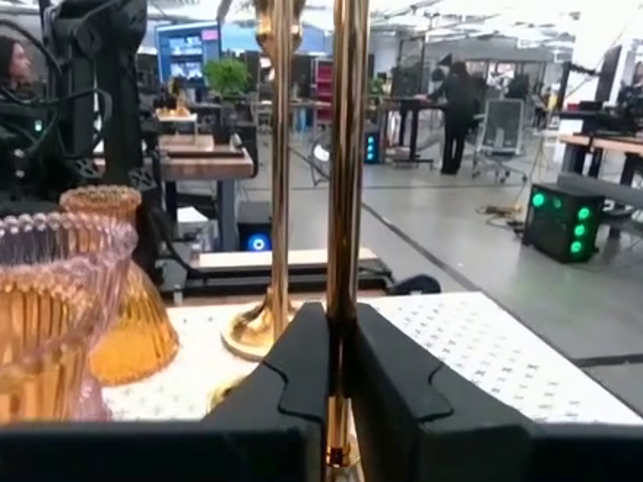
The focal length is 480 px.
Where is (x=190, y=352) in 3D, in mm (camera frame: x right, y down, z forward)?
(-75, 64, 267)

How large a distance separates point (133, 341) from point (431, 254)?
11.089ft

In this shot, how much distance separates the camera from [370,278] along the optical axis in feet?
2.423

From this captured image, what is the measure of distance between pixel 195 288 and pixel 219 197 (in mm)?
1374

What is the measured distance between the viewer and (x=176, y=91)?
2.792 m

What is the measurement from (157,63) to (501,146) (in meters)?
3.886

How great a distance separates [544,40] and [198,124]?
392.1cm

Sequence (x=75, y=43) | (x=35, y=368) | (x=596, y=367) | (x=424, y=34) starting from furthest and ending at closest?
(x=424, y=34)
(x=596, y=367)
(x=75, y=43)
(x=35, y=368)

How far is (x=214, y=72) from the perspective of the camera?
241.1cm

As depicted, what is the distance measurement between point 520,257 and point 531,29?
8.801 feet

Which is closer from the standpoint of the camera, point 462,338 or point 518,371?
point 518,371

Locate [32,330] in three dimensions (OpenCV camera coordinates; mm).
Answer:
(-86, 27, 135)

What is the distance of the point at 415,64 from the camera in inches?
215.36

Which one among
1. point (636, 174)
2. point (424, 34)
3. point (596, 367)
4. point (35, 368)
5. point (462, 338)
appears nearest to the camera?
point (35, 368)

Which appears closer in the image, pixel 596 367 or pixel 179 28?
pixel 596 367

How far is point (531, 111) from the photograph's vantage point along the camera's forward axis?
518.3 centimetres

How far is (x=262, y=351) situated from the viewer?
10.22 inches

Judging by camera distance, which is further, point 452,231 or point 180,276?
point 452,231

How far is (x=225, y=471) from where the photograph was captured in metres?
0.033

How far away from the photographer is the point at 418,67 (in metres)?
5.470

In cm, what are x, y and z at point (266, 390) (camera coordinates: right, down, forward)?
(-0.8, 2.1, 6.4)

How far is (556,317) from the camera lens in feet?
8.688

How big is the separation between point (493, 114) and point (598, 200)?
2295 mm
